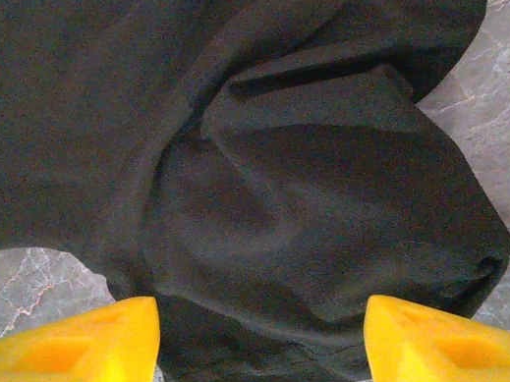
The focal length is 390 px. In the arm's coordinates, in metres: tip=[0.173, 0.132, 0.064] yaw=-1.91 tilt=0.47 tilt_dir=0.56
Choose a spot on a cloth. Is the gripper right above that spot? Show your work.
Cloth: at (184, 113)
Going straight down, the gripper lands at: (301, 260)
Offset right in the picture ≈ -0.046 m
Offset up in the picture ≈ 0.047 m
Picture right, in the arm's axes = (cos(yaw), sin(yaw)) = (cos(-1.91), sin(-1.91)) = (-0.333, -0.943)
Picture up, in the arm's axes = (-sin(yaw), cos(yaw)) = (0.943, -0.333)
Move = offset right × picture right + offset up × picture up = -0.046 × (-0.333, -0.943) + 0.047 × (0.943, -0.333) = (0.060, 0.028) m
Goal = tip + move = (0.173, 0.132) + (0.060, 0.028) = (0.233, 0.160) m
Distance to move = √(0.060² + 0.028²) = 0.066 m
Lined up (within 0.02 m)? 0.066 ≥ 0.02, so no
